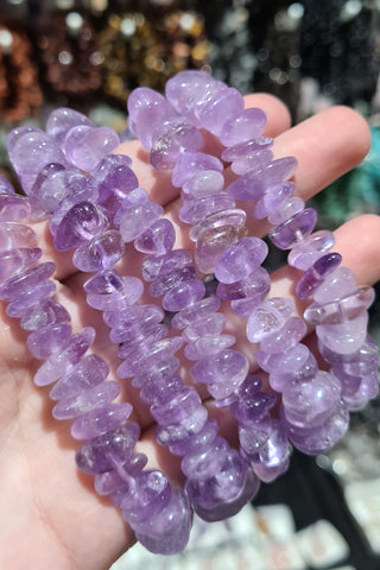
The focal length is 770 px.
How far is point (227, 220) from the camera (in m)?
0.181
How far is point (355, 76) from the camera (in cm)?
24.1
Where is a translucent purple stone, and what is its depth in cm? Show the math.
Pixel: (89, 145)
Opposite edges: (64, 152), (118, 135)
Span in pixels = sqrt((118 - 64)**2 + (152 - 135)**2) = 57 px
Real span ~ 1.4 cm
Distance from the camera = focal length * real span / span in pixels = 770 * 1.4 / 57 = 18.9 cm
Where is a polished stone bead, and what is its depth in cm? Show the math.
Pixel: (341, 308)
Opposite edges: (305, 320), (374, 295)
Span in pixels = sqrt((374 - 305)**2 + (320 - 295)**2) = 73 px
Real span ~ 1.7 cm
Distance from the camera = focal length * real span / span in pixels = 770 * 1.7 / 73 = 17.9 cm
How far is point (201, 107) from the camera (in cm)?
19.6
